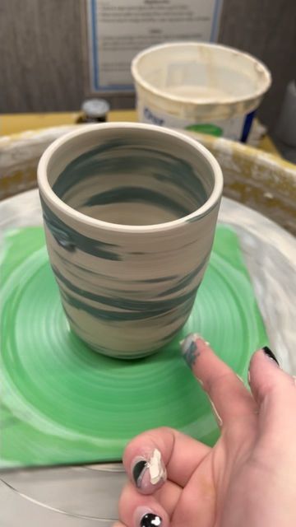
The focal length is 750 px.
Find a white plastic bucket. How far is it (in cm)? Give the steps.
Location: (199, 88)
Edge pixels: (133, 76), (263, 95)
Apparent size = sqrt((263 - 133)^2 + (95 - 76)^2) = 131 px
Physical size: about 10.8 cm
Distance from the camera = focal length * physical size / apparent size = 750 * 10.8 / 131 = 61.8 cm
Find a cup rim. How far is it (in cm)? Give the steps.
Location: (117, 226)
Edge pixels: (37, 173), (221, 184)
Apparent size = sqrt((221 - 37)^2 + (184 - 173)^2) = 184 px
Physical size: about 9.0 cm
Distance from the camera = focal length * physical size / apparent size = 750 * 9.0 / 184 = 36.7 cm
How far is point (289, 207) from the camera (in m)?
0.535
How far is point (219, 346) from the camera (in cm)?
43.6
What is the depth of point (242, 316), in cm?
45.3
